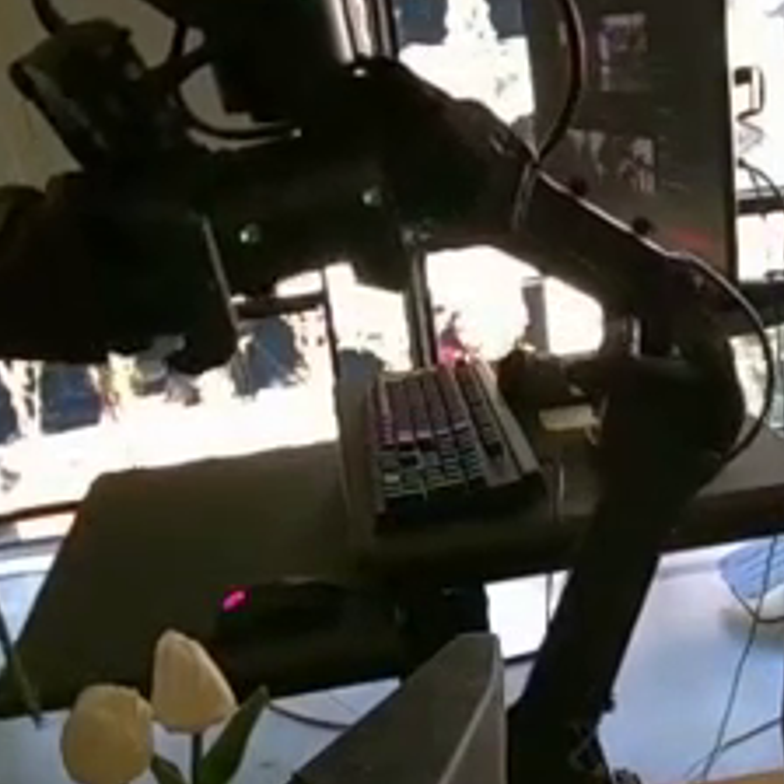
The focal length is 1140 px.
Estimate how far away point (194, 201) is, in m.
0.43
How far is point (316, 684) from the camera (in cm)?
100.6
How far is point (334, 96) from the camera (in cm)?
46.1
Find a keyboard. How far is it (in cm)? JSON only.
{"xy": [442, 432], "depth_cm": 116.8}
